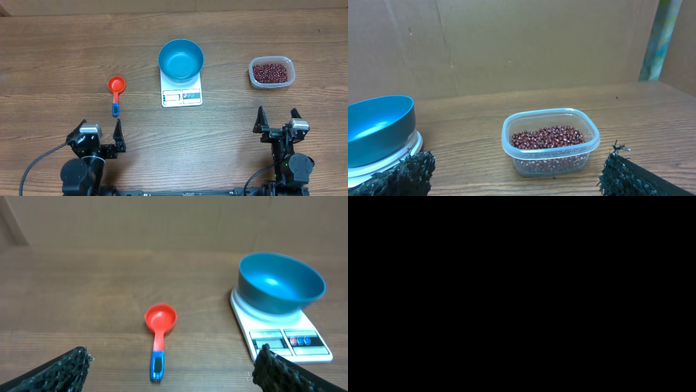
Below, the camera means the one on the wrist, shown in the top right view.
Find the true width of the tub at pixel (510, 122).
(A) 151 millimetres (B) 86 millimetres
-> A
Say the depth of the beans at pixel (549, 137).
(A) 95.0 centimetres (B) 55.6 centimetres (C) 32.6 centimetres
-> C
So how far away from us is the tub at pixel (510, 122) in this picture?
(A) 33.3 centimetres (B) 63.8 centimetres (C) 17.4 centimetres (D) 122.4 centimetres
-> A
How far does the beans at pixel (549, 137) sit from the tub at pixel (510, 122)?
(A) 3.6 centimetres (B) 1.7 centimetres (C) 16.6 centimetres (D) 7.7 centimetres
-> D
